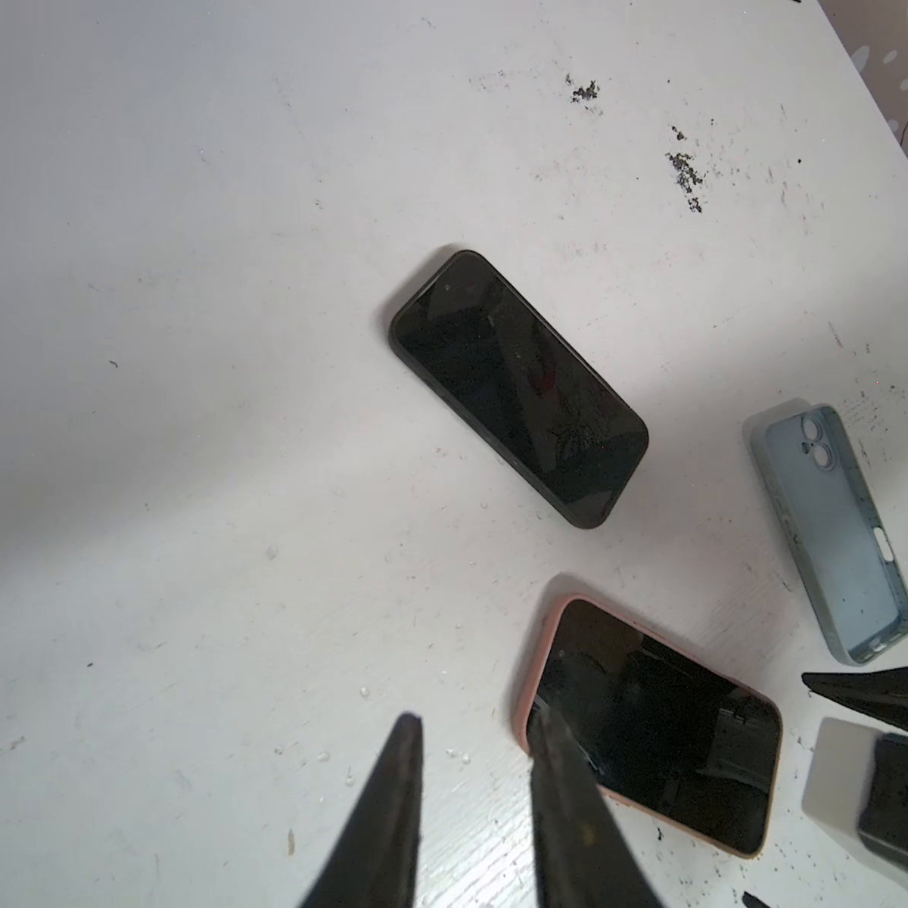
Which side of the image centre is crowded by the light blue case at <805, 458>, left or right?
right
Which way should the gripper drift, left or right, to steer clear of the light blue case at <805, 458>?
left
